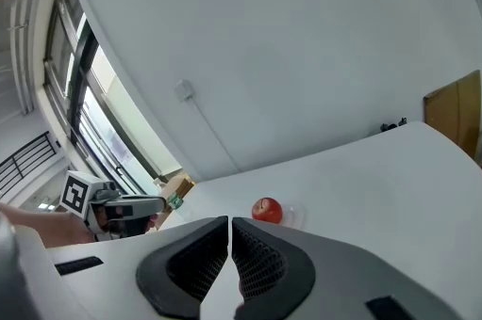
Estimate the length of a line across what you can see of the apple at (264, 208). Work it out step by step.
Real span: about 7.5 cm
Edge pixels: (253, 206), (282, 212)
Span in the image = sqrt((282 - 253)^2 + (212 - 206)^2) = 30 px
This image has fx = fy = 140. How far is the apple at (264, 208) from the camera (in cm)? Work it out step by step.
Distance = focal length * real span / span in the image = 140 * 7.5 / 30 = 35.0 cm
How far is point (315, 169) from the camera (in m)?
0.430
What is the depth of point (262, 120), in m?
0.622
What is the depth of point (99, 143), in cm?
174.2
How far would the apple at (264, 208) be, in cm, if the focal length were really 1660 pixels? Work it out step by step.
Distance = focal length * real span / span in the image = 1660 * 7.5 / 30 = 415.0 cm
